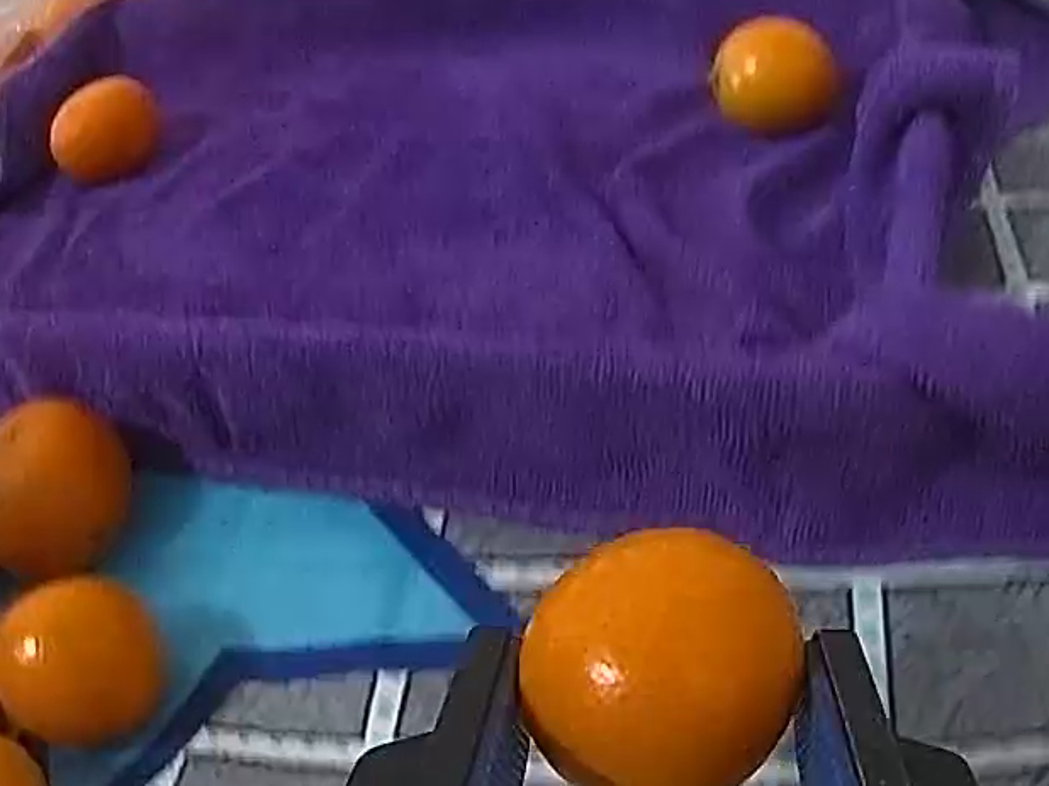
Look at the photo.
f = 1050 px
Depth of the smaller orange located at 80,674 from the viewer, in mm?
163 mm or so.
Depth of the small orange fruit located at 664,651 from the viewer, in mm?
101 mm or so.
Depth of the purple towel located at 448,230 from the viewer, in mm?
271 mm or so.
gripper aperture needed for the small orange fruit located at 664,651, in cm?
roughly 3.0 cm
